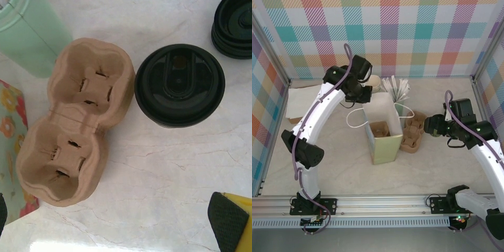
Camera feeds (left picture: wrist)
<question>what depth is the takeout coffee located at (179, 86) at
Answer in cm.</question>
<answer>The takeout coffee located at (179, 86) sits about 20.3 centimetres away.</answer>
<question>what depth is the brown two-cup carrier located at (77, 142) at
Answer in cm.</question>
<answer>The brown two-cup carrier located at (77, 142) sits about 27.7 centimetres away.</answer>
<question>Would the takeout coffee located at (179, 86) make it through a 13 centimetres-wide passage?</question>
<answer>Yes.</answer>
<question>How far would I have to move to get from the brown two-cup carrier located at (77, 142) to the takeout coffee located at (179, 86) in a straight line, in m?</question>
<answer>Approximately 0.145 metres.</answer>
